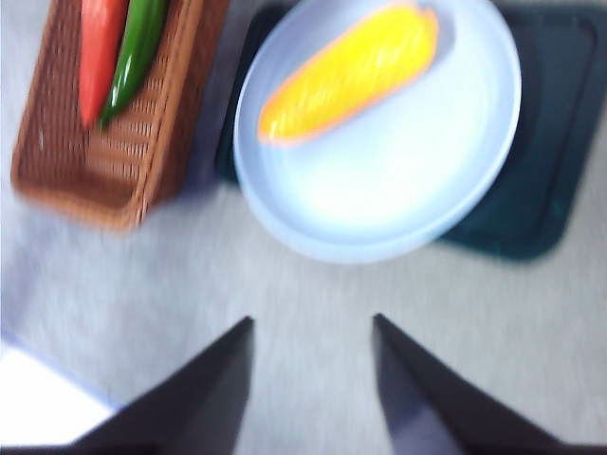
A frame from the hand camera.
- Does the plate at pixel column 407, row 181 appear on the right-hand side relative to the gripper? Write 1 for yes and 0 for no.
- 1
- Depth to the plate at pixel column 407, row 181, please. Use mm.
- 290 mm
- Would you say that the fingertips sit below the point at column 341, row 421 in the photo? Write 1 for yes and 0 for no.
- 0
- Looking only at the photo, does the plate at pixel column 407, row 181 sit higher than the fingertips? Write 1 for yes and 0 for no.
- 1
